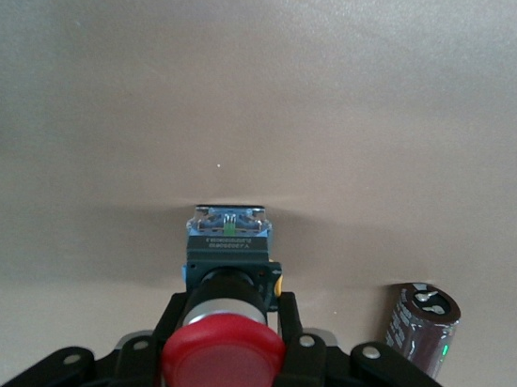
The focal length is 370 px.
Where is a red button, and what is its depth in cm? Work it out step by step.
Pixel: (223, 355)
Endpoints: (162, 356), (283, 356)
Size in pixels = 283 − 162 = 121 px
Real size ≈ 3.6 cm
Depth = focal length × real size ÷ size in pixels = 370 × 3.6 ÷ 121 = 11.0 cm
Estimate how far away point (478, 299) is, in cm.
20.9
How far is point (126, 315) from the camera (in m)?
0.20
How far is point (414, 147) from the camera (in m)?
0.17
